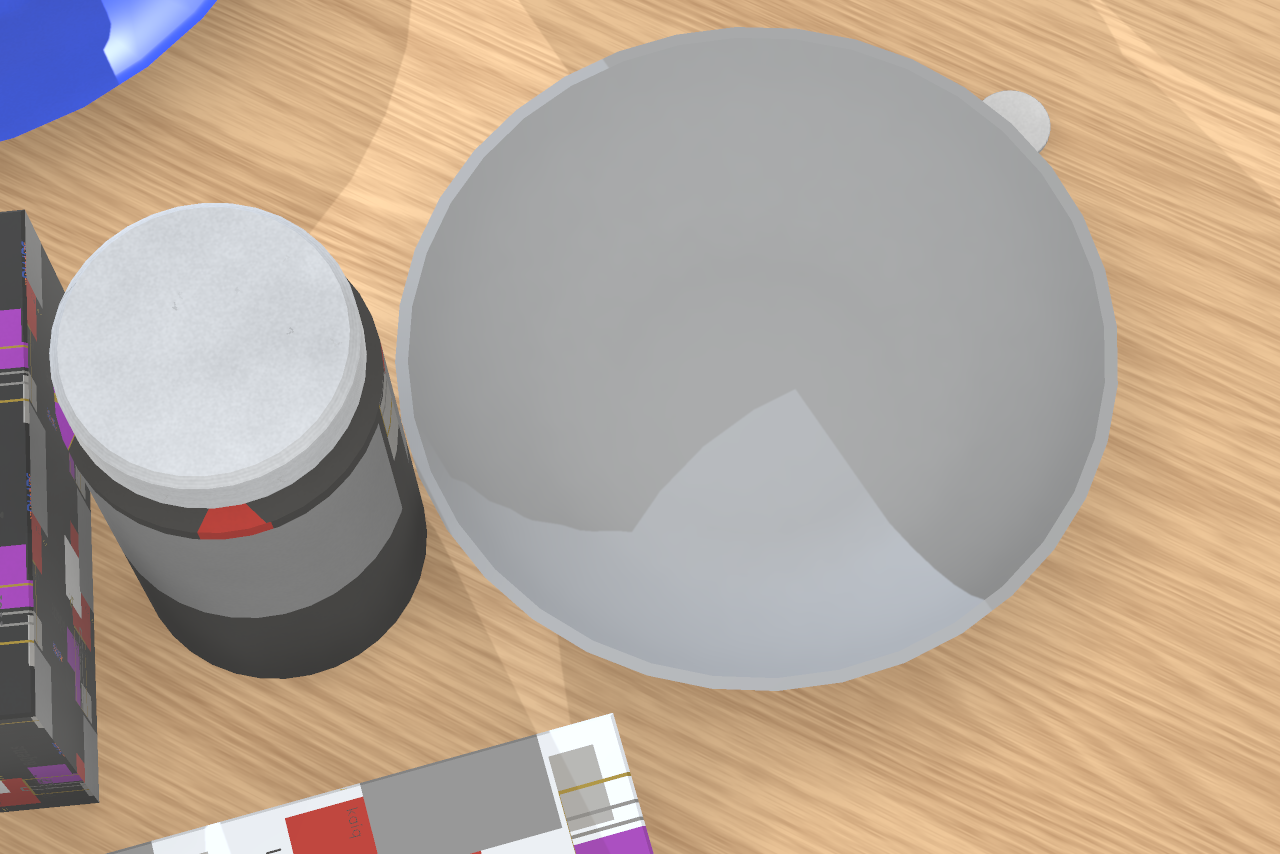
Question: Tell me the distance from the camera to the bowl at pixel 756,358.
Answer: approx. 74.8 cm

Question: Tell me the distance from the camera to the jar at pixel 241,437.
Answer: approx. 61.1 cm

Question: Tell me the distance from the camera to the point at 102,140.
Answer: approx. 77.9 cm

Question: Tell me the distance from the camera to the point at 151,409.
Answer: approx. 61.4 cm

Question: Tell me the distance from the camera to the point at 15,81.
Answer: approx. 76.9 cm

